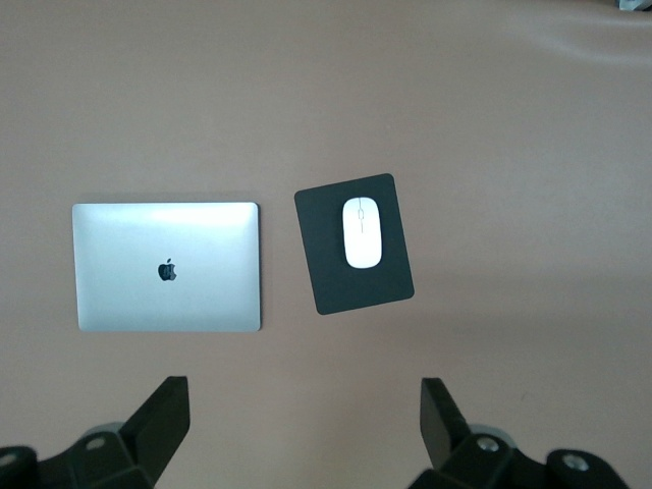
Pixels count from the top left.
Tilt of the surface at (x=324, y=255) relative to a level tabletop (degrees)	0°
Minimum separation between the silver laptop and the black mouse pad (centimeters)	6.2cm
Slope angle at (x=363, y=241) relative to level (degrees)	2°
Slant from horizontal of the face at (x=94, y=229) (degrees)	1°
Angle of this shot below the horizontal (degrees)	87°
